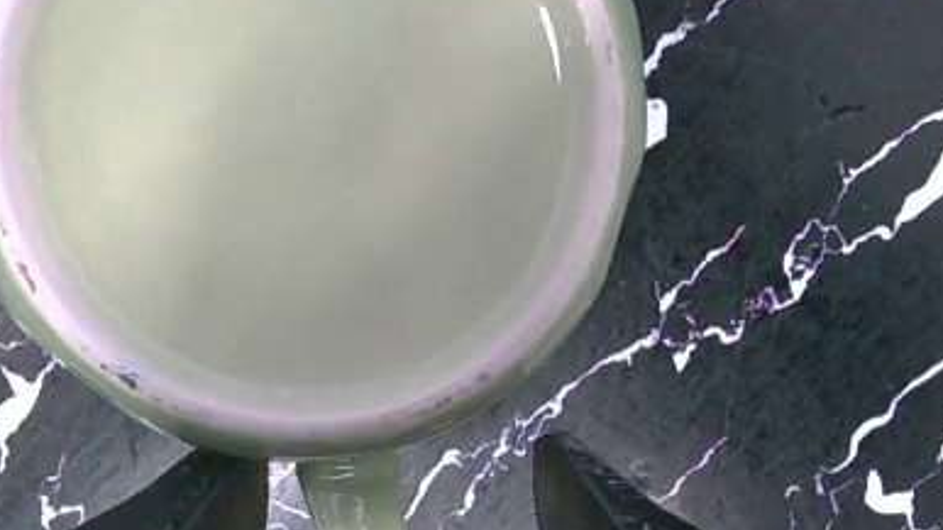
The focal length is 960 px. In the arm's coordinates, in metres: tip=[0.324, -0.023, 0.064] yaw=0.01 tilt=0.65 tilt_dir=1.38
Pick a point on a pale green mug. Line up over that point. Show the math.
Pale green mug: at (296, 101)
Going straight down, the gripper lands at: (404, 452)
Gap right in the picture ≈ -0.017 m
Gap up in the picture ≈ 0.053 m
Picture right, in the arm's axes = (cos(yaw), sin(yaw)) = (cos(0.01), sin(0.01)) = (1.000, 0.010)
Picture up, in the arm's axes = (-sin(yaw), cos(yaw)) = (-0.010, 1.000)
Move = gap right × picture right + gap up × picture up = -0.017 × (1.000, 0.010) + 0.053 × (-0.010, 1.000) = (-0.018, 0.053) m
Target = tip + move = (0.324, -0.023) + (-0.018, 0.053) = (0.306, 0.030) m
Distance to move = √((-0.018)² + 0.053²) = 0.056 m
Lined up before the move (within 0.02 m)? 0.056 ≥ 0.02, so no
